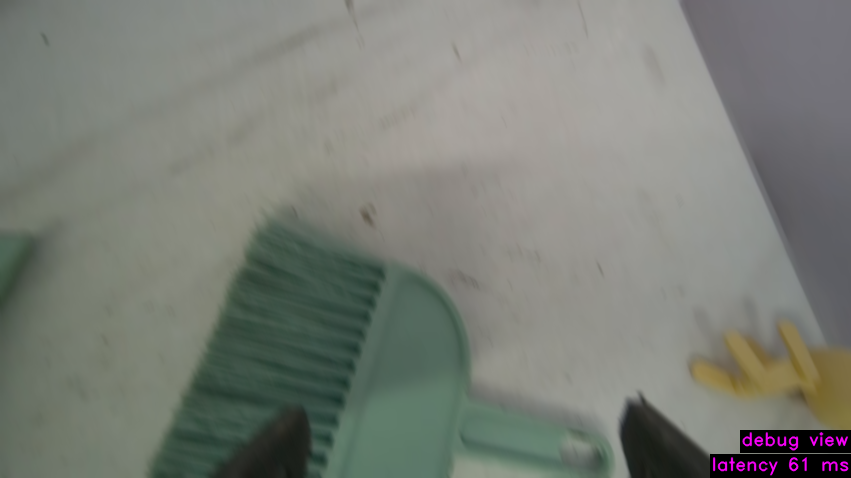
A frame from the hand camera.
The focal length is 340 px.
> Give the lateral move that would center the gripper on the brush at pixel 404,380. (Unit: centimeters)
left 3
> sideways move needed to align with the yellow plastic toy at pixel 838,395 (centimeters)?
right 20
